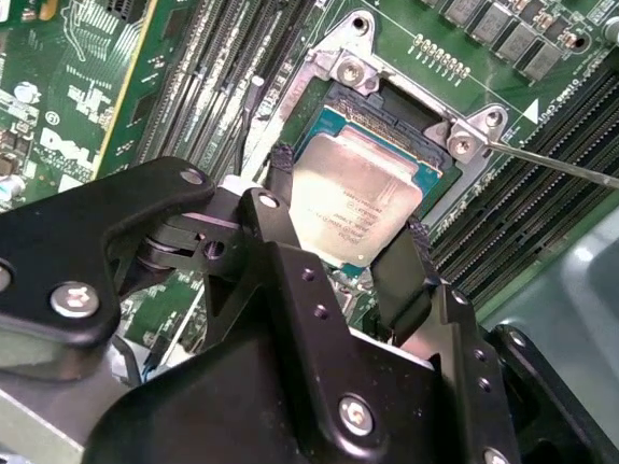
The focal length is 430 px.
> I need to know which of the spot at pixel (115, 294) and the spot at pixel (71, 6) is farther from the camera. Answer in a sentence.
The spot at pixel (71, 6) is further.
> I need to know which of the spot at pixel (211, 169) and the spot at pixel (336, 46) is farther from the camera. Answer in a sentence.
The spot at pixel (211, 169) is further.
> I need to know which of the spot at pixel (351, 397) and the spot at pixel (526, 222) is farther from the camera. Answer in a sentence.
The spot at pixel (526, 222) is further.
